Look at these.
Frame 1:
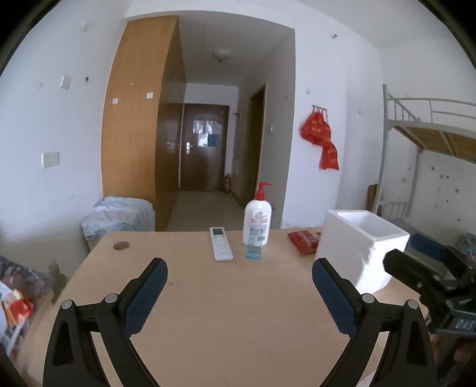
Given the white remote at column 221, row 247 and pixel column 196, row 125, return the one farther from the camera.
pixel column 196, row 125
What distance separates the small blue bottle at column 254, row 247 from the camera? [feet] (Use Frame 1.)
1.6
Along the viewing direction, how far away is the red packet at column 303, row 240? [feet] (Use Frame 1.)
1.8
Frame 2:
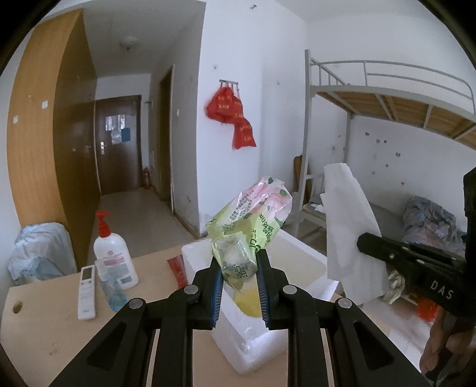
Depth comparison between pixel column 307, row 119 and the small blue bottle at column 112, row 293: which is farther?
pixel column 307, row 119
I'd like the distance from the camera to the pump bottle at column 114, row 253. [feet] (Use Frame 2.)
1.0
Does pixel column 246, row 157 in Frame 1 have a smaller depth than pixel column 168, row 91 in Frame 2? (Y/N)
N
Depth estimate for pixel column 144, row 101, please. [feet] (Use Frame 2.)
9.6
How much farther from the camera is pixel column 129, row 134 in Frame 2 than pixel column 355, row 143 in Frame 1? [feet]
4.1
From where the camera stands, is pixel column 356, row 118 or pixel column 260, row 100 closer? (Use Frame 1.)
pixel column 356, row 118
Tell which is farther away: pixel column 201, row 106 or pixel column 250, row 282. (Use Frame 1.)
pixel column 201, row 106
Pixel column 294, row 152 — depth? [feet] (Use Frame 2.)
7.2
